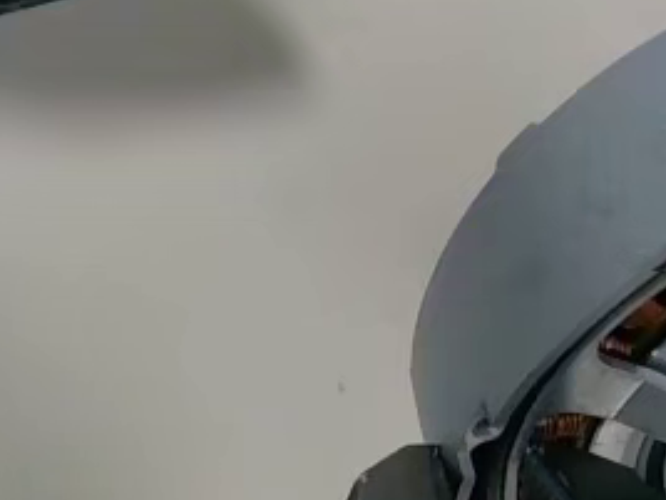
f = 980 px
Input: Tell me if the point at (490, 230) is nearer to the camera than 12 cm.
Output: yes
Input: Depth to the point at (577, 361), please.
Output: about 8.3 cm
Input: So how far away from us is the point at (617, 113) in this picture?
Output: about 8.3 cm
